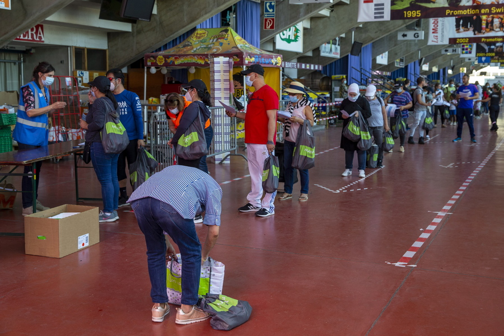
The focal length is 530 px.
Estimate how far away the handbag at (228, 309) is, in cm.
350.6
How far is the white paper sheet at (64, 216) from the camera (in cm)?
514.1
